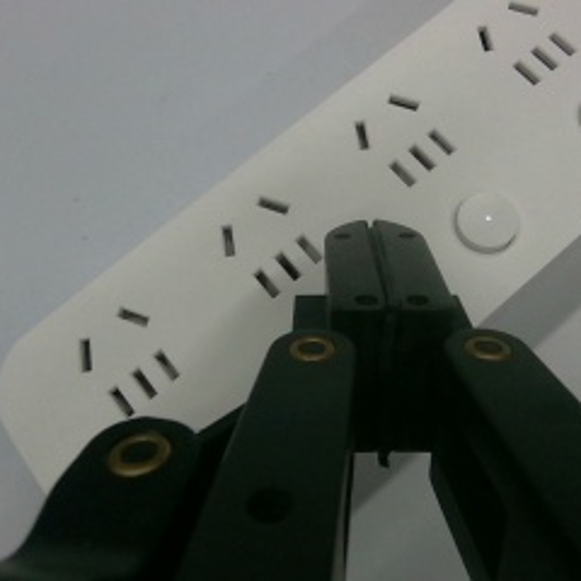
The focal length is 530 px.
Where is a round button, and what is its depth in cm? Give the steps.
Pixel: (485, 214)
Endpoints: (456, 223), (519, 223)
Size in the image = 519 - 456 = 63 px
Physical size ≈ 1.4 cm
Distance from the camera = focal length × physical size / size in the image = 530 × 1.4 / 63 = 11.8 cm
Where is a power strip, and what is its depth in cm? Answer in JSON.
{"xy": [490, 139], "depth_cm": 12.8}
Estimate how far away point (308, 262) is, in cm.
12.3
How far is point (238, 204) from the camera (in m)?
0.127
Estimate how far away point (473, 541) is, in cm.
6.8
